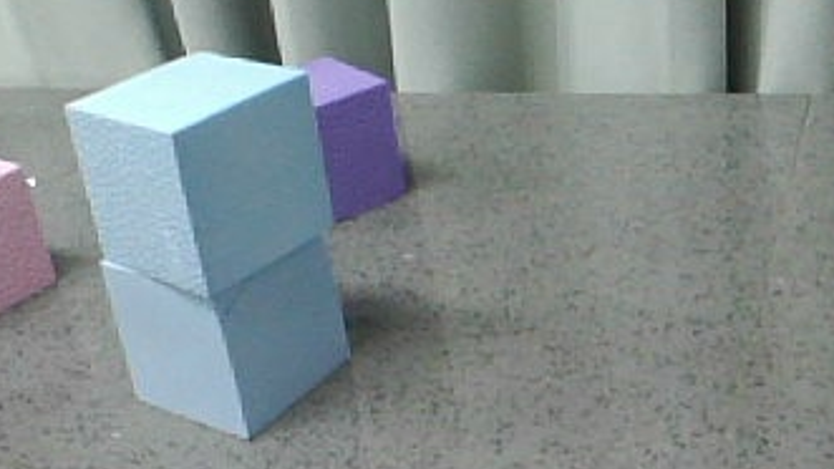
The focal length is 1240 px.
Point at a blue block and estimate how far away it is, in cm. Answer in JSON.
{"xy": [197, 150], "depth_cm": 39.6}
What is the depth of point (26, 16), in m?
0.823
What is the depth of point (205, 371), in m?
0.443
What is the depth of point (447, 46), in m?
0.731
